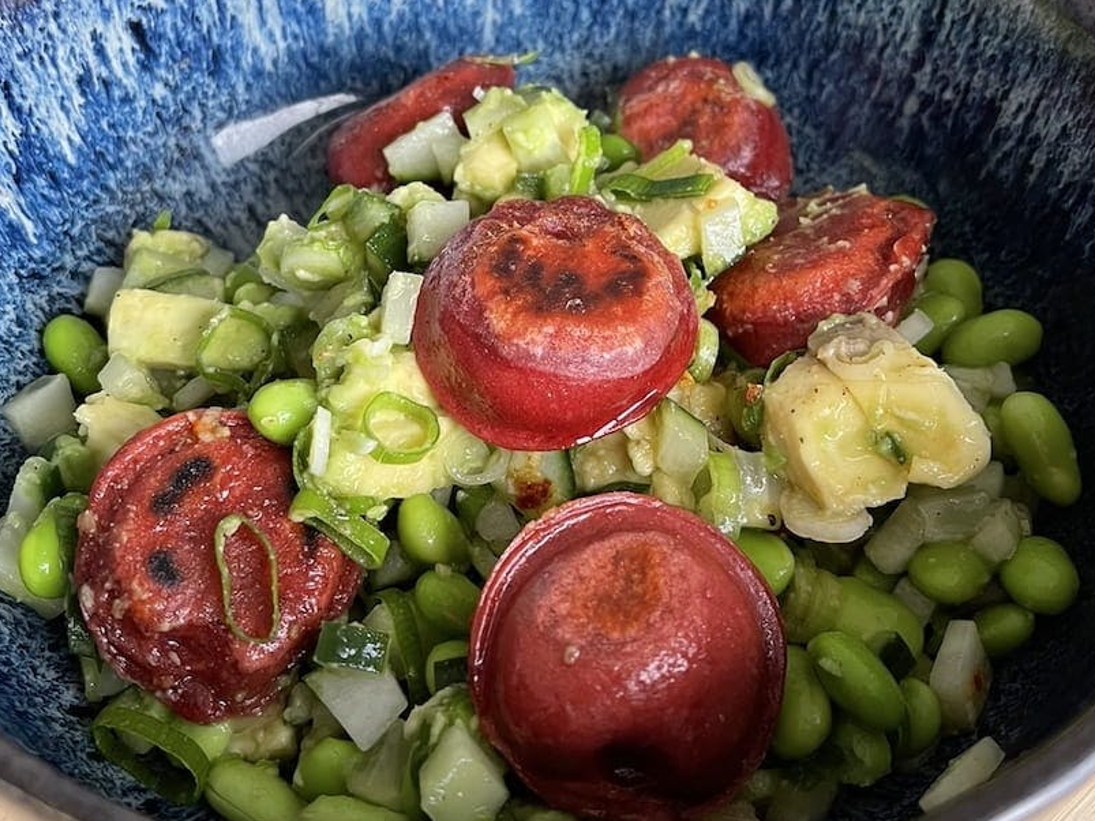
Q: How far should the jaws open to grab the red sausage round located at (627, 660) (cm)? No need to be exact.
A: 4 cm
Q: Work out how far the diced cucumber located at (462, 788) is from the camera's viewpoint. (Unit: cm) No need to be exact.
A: 25 cm
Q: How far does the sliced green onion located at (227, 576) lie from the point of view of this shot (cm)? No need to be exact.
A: 27 cm
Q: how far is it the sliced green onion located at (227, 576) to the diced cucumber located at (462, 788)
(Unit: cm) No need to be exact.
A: 4 cm
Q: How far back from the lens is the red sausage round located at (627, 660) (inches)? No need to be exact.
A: 10 in
